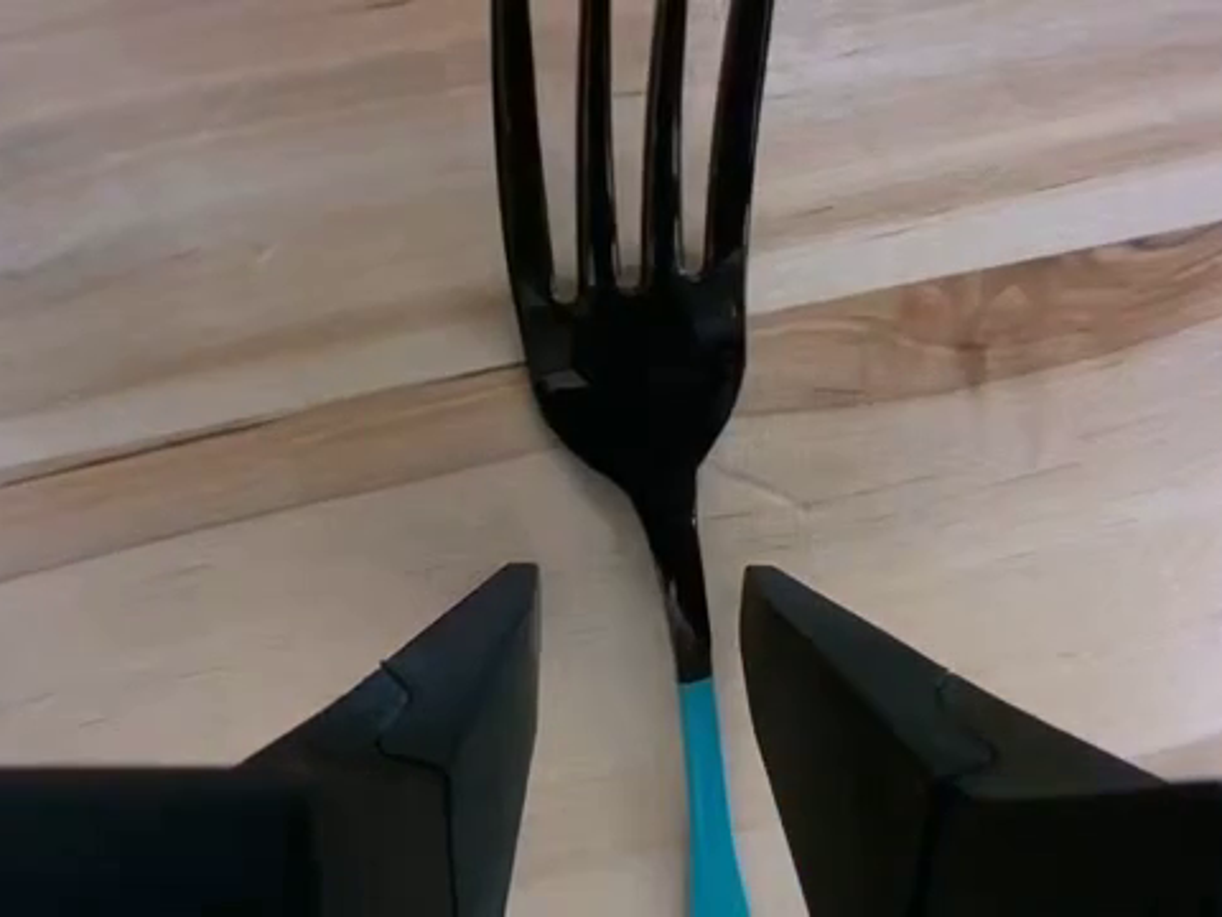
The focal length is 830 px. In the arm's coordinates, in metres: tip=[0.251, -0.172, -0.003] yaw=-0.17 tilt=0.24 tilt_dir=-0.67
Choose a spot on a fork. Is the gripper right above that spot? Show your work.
Fork: at (630, 332)
Where the gripper would land: (639, 585)
Gap right in the image: about -0.003 m
Gap up in the image: about 0.037 m
Image right, in the arm's axes = (cos(yaw), sin(yaw)) = (cos(-0.17), sin(-0.17)) = (0.986, -0.169)
Image up, in the arm's axes = (-sin(yaw), cos(yaw)) = (0.169, 0.986)
Move = gap right * image right + gap up * image up = -0.003 * (0.986, -0.169) + 0.037 * (0.169, 0.986) = (0.003, 0.037) m
New position = tip + move = (0.251, -0.172) + (0.003, 0.037) = (0.254, -0.135) m
Length of the move = sqrt(0.003^2 + 0.037^2) = 0.037 m
Lined up (within 0.02 m)? 0.037 >= 0.02, so no
